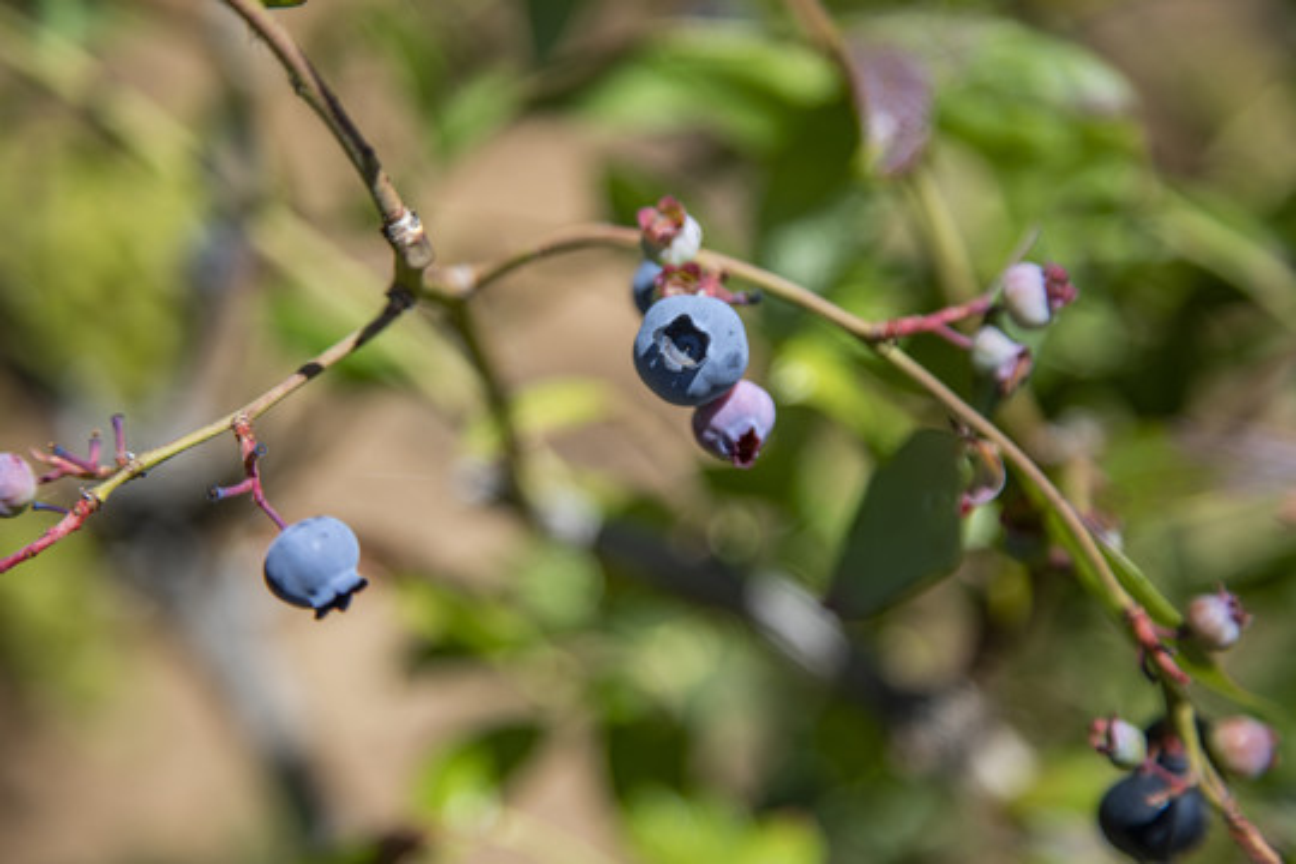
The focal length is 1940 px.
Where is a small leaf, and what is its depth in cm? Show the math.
Position in the image: (903, 526)
Edge pixels: (855, 618), (951, 435)
Size in the image = sqrt((951 - 855)^2 + (618 - 435)^2) = 207 px
Real size ≈ 2.6 cm
Depth = focal length * real size / size in the image = 1940 * 2.6 / 207 = 24.4 cm
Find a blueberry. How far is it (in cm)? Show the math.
Position in the image: (690, 349)
Edge pixels: (634, 363), (745, 337)
Size in the image = sqrt((745 - 634)^2 + (363 - 337)^2) = 114 px
Real size ≈ 1.3 cm
Depth = focal length * real size / size in the image = 1940 * 1.3 / 114 = 22.1 cm
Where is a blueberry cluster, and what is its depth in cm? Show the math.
Position in the image: (694, 339)
Edge pixels: (646, 207), (742, 466)
Size in the image = sqrt((742 - 646)^2 + (466 - 207)^2) = 276 px
Real size ≈ 3.2 cm
Depth = focal length * real size / size in the image = 1940 * 3.2 / 276 = 22.5 cm
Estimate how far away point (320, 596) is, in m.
0.226
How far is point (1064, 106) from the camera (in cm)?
32.7
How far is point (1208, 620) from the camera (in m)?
0.234
